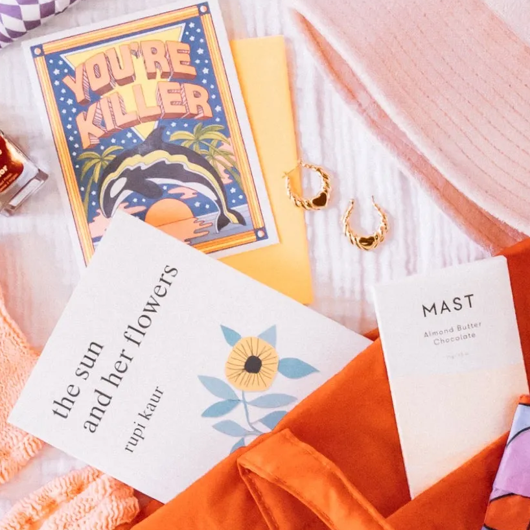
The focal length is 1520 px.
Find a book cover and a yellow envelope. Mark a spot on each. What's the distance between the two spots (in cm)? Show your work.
Book cover: at (173, 361), depth ≈ 80.8 cm
Yellow envelope: at (273, 162), depth ≈ 82.6 cm
Offset across the image ≈ 11.8 cm
Depth offset = 82.6 − 80.8 = 1.8 cm
Distance = √(offset across the image² + depth offset²) = √(11.8² + 1.8²) = 11.9 cm
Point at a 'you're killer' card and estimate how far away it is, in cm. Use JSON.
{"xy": [156, 129], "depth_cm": 82.4}
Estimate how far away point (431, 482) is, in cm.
77.1
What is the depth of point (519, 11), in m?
0.77
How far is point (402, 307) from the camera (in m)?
0.79
